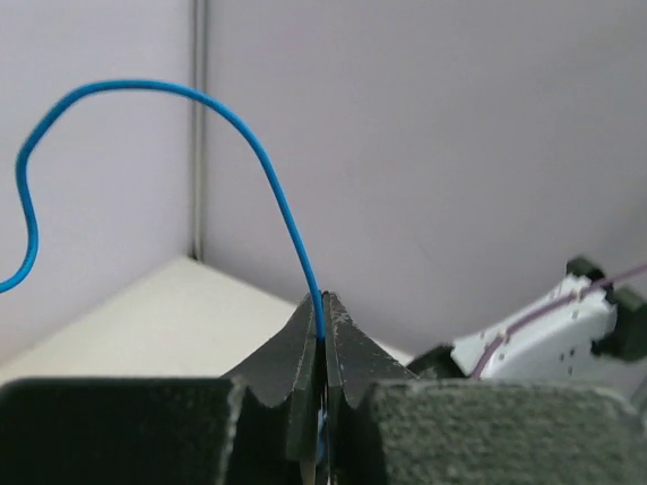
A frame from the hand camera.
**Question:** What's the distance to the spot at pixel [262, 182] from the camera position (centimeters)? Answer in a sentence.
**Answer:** The camera is 101.3 centimetres from the spot at pixel [262, 182].

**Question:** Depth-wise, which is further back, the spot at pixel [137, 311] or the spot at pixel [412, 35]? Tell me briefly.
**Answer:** Farther: the spot at pixel [137, 311]

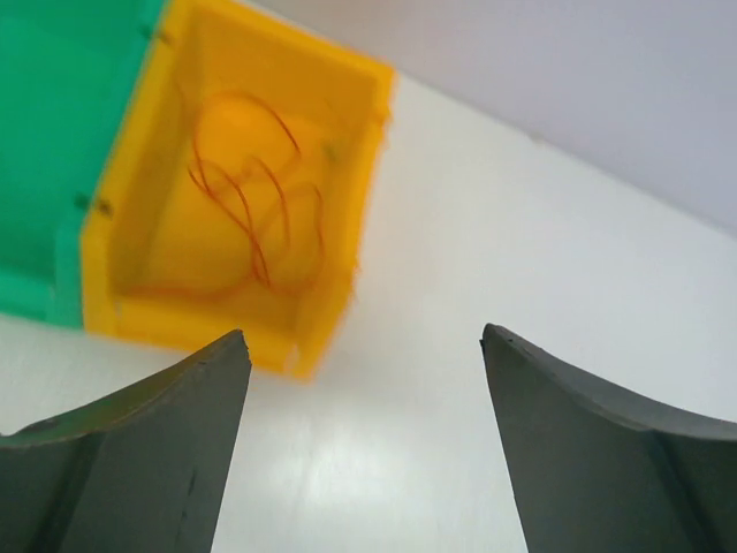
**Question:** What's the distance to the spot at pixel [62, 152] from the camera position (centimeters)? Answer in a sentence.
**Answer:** The camera is 26.3 centimetres from the spot at pixel [62, 152].

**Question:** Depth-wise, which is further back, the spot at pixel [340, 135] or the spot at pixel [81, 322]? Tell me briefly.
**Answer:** Farther: the spot at pixel [340, 135]

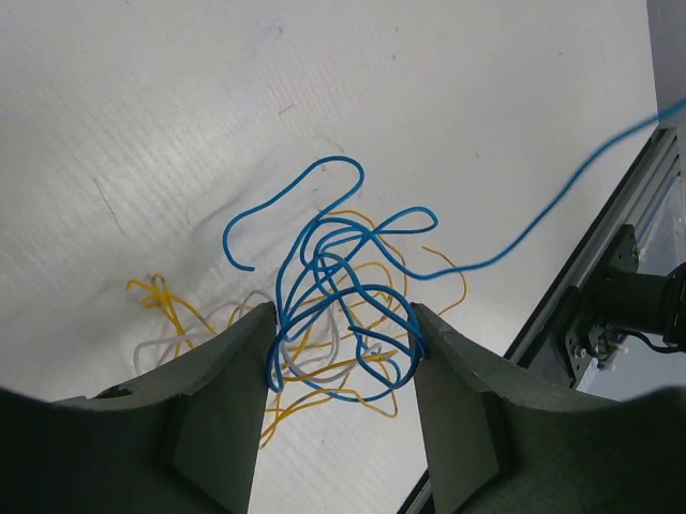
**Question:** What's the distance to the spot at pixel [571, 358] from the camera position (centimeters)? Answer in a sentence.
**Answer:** The camera is 43.1 centimetres from the spot at pixel [571, 358].

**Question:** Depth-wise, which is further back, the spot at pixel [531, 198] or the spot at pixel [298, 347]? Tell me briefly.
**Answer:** Farther: the spot at pixel [531, 198]

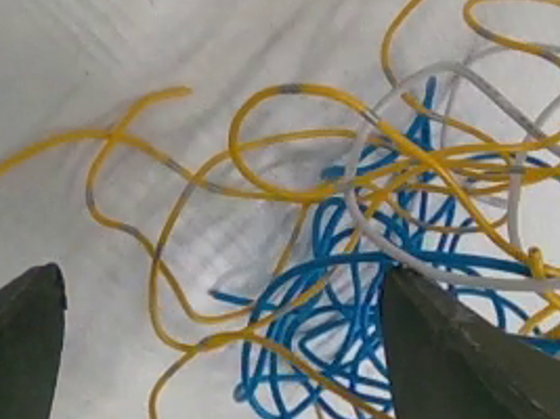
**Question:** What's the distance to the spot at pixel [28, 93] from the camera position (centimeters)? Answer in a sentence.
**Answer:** The camera is 15.2 centimetres from the spot at pixel [28, 93].

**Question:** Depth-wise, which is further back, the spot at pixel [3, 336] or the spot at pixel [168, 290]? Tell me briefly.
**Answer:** Farther: the spot at pixel [168, 290]

